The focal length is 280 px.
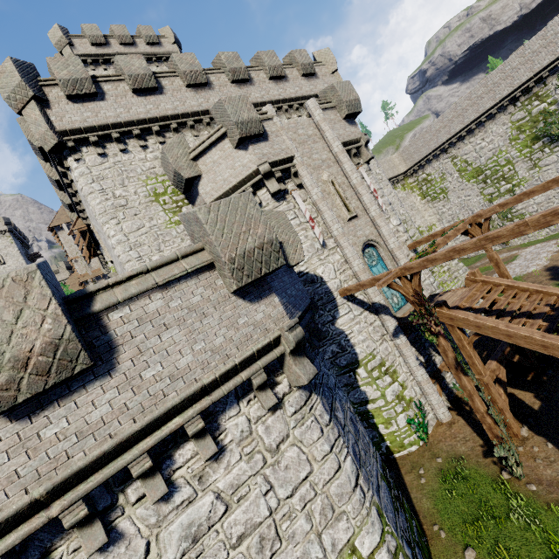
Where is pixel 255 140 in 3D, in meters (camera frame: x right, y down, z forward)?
(-1.08, -6.28, 12.59)

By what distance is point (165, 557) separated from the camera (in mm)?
4824

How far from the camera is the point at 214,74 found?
17.1 meters

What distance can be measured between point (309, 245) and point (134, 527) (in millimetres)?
10700

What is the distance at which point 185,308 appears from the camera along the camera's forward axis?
219 inches

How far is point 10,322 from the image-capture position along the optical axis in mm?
4016

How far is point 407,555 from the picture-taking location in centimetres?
685

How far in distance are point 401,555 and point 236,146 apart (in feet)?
47.9

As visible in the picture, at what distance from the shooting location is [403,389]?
511 inches

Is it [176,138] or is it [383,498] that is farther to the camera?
[176,138]

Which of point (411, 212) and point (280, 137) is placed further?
point (411, 212)

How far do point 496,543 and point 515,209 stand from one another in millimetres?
31922

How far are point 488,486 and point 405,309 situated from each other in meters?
7.25

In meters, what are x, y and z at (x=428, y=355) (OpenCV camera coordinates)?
(7.58, 3.85, 14.23)

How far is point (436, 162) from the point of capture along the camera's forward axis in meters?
33.2

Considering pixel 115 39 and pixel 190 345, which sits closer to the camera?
pixel 190 345

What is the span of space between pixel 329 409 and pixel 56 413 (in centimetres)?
575

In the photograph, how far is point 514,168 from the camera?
91.7 feet

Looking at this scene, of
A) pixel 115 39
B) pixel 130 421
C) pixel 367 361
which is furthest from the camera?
pixel 115 39

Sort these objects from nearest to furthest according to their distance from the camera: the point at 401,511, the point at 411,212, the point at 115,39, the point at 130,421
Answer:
the point at 130,421
the point at 401,511
the point at 115,39
the point at 411,212

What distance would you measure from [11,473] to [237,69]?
20729 millimetres

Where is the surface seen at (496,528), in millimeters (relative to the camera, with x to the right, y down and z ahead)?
(6401, 7354, 8242)

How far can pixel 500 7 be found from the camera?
7625cm
